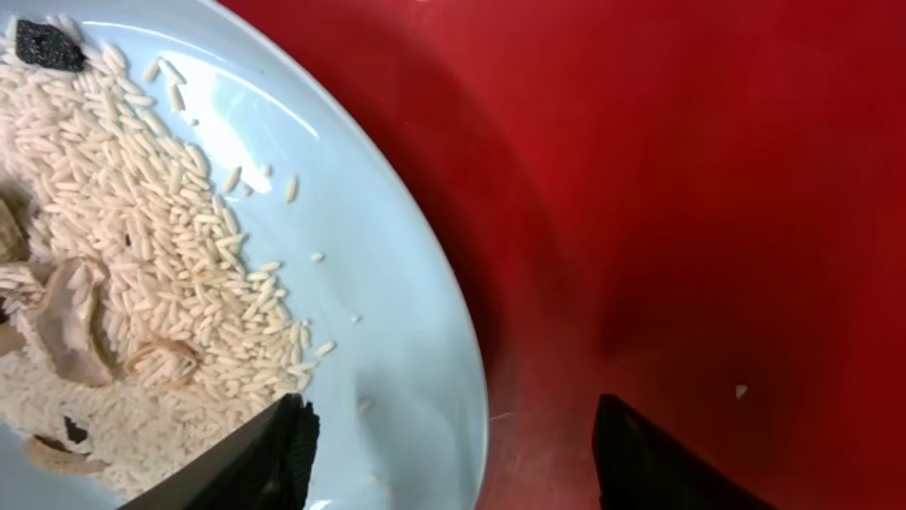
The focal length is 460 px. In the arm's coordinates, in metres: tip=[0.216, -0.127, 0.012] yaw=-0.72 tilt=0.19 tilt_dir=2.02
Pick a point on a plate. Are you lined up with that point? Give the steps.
Plate: at (404, 361)
Where the gripper would land: (459, 378)
Offset right in the picture ≈ -0.013 m
Offset up in the picture ≈ 0.002 m
Picture right, in the arm's axes = (cos(yaw), sin(yaw)) = (cos(-0.72), sin(-0.72)) = (0.752, -0.659)
Picture up, in the arm's axes = (-sin(yaw), cos(yaw)) = (0.659, 0.752)
Move = offset right · picture right + offset up · picture up = -0.013 · (0.752, -0.659) + 0.002 · (0.659, 0.752) = (-0.008, 0.010) m
New position = tip + move = (0.216, -0.127) + (-0.008, 0.010) = (0.208, -0.117) m
Distance to move = √((-0.008)² + 0.010²) = 0.013 m
Lined up (within 0.02 m)? 0.013 < 0.02, so yes
